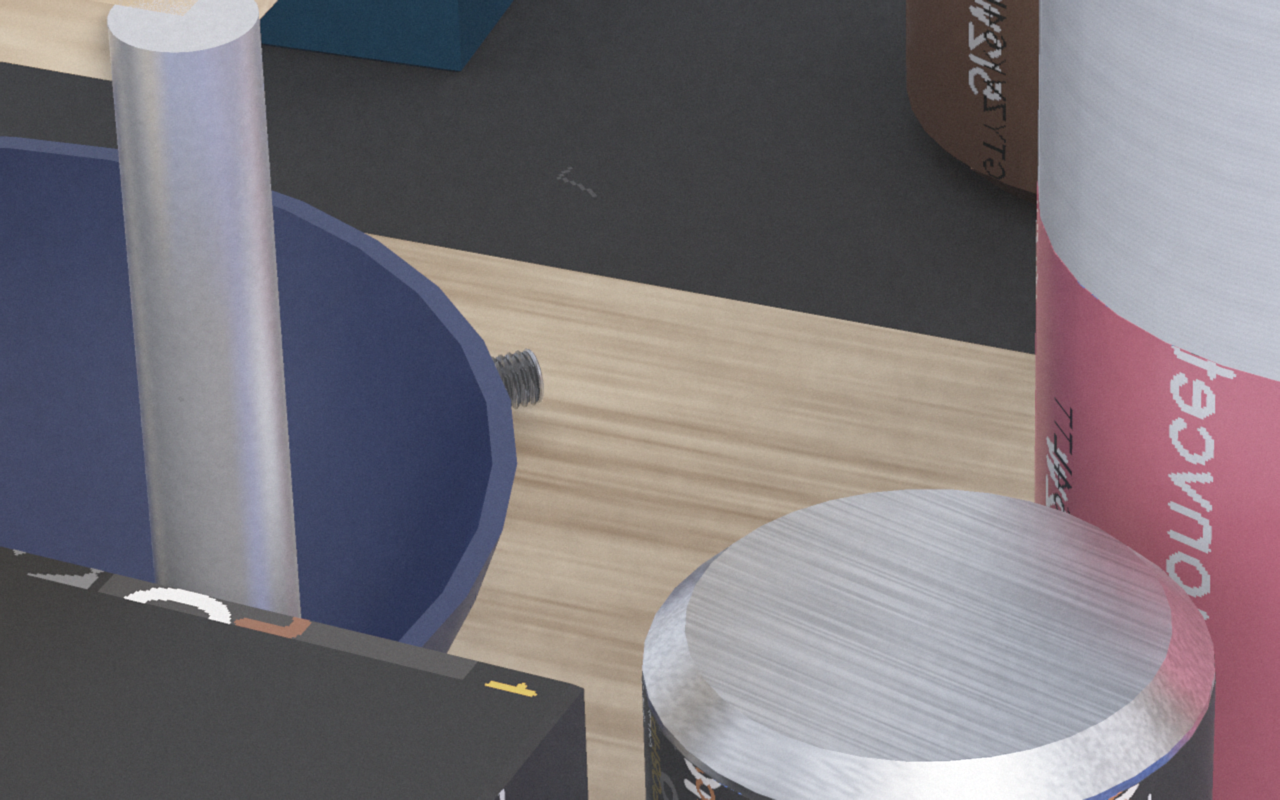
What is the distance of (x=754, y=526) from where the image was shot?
0.792m

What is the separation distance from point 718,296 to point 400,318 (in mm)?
115

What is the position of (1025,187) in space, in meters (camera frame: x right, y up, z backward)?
(0.056, 0.031, -0.869)

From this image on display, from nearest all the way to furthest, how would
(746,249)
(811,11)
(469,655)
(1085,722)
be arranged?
(1085,722), (469,655), (746,249), (811,11)

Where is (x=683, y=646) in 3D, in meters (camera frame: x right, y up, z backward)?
(0.004, -0.023, -0.546)

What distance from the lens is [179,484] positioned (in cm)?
52.6

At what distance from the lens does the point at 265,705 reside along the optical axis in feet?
1.645

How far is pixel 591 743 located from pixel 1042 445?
17.3 centimetres

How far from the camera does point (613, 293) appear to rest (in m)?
0.845

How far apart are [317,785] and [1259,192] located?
0.110 meters

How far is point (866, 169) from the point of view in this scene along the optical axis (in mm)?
888

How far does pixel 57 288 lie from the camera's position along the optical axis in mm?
784

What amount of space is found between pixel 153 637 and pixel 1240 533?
0.112m

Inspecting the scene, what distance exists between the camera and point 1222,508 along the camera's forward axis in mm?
562

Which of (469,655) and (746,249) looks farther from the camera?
(746,249)

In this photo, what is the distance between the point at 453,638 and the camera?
69.8 cm

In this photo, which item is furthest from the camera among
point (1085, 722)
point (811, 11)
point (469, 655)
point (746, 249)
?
point (811, 11)

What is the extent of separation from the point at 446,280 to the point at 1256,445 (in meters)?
0.306

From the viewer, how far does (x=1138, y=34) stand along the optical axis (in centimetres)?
54.5

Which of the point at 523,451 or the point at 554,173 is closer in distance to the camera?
the point at 523,451

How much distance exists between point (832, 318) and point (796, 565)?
0.927 feet

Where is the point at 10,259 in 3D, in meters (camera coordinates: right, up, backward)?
(-0.083, 0.019, -0.786)
